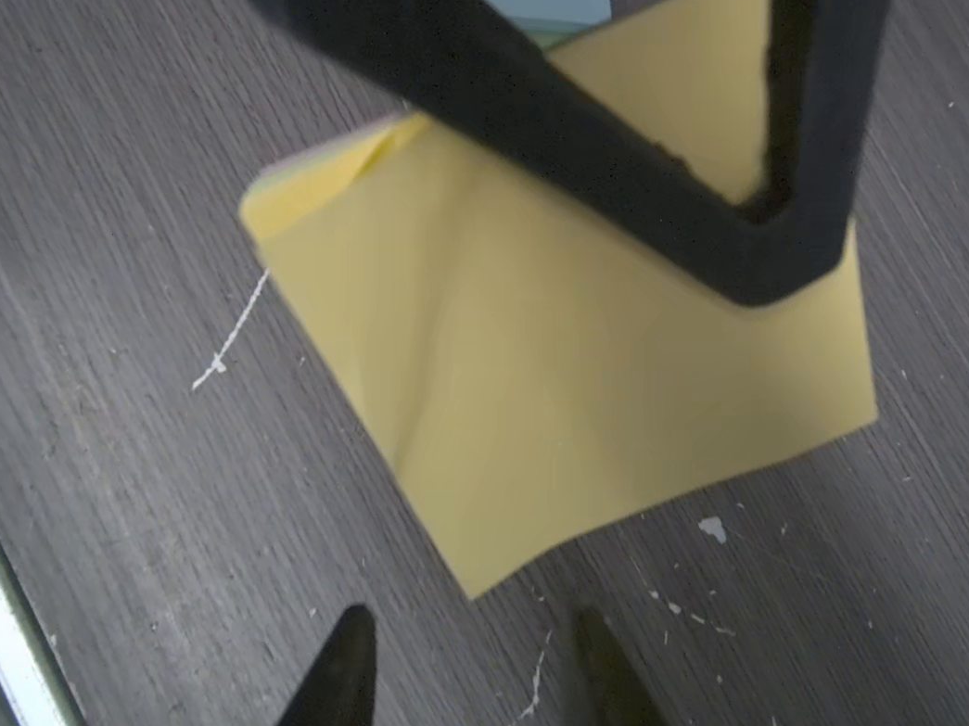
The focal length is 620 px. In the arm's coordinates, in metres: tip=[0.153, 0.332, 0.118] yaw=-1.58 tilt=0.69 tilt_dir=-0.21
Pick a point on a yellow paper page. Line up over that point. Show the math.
Yellow paper page: pixel (559, 384)
Spot straight below the gripper: (430, 525)
Gap right in the picture: about 0.011 m
Gap up in the picture: about 0.035 m
Picture right, in the arm's axes = (cos(yaw), sin(yaw)) = (cos(-1.58), sin(-1.58)) = (-0.009, -1.000)
Picture up, in the arm's axes = (-sin(yaw), cos(yaw)) = (1.000, -0.009)
Move = gap right * picture right + gap up * picture up = 0.011 * (-0.009, -1.000) + 0.035 * (1.000, -0.009) = (0.035, -0.011) m
Goal = tip + move = (0.153, 0.332) + (0.035, -0.011) = (0.188, 0.321) m
Distance to move = sqrt(0.035^2 + (-0.011)^2) = 0.037 m
Lined up before moving (within 0.02 m)? 0.037 >= 0.02, so no
